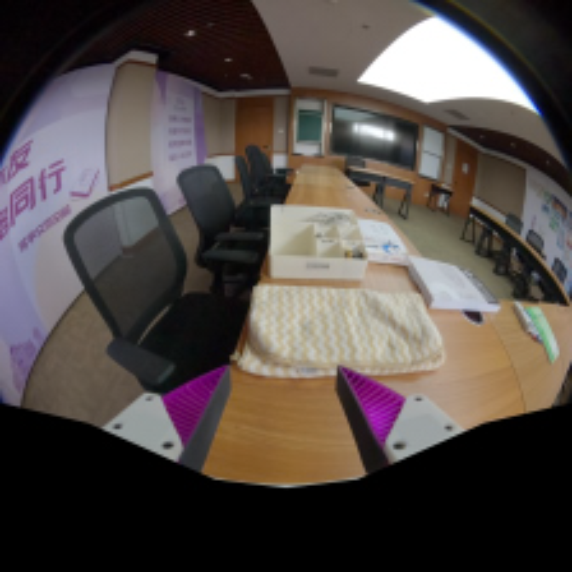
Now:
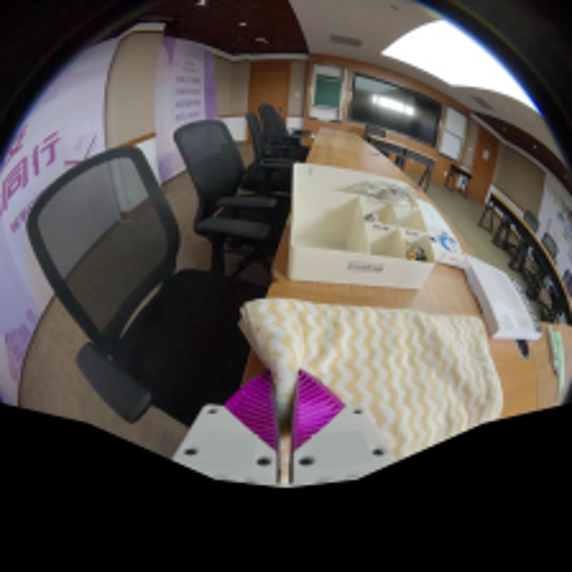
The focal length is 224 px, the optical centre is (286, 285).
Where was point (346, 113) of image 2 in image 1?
[328, 146]
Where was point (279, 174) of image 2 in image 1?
[265, 213]
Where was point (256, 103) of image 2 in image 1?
[243, 142]
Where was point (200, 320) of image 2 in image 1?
[206, 328]
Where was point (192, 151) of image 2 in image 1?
[192, 191]
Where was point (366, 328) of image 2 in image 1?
[316, 297]
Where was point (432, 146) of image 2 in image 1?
[412, 169]
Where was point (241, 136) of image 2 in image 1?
[230, 175]
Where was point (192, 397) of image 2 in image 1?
hidden
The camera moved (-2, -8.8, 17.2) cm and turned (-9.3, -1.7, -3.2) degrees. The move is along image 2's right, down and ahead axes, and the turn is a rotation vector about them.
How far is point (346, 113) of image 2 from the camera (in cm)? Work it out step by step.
Same point in image 1: (328, 146)
Lens distortion: too large to triangulate
Estimated depth ≈ 371.2 cm
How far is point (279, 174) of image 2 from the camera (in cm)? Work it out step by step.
Same point in image 1: (265, 213)
Lens distortion: too large to triangulate
Estimated depth ≈ 130.9 cm
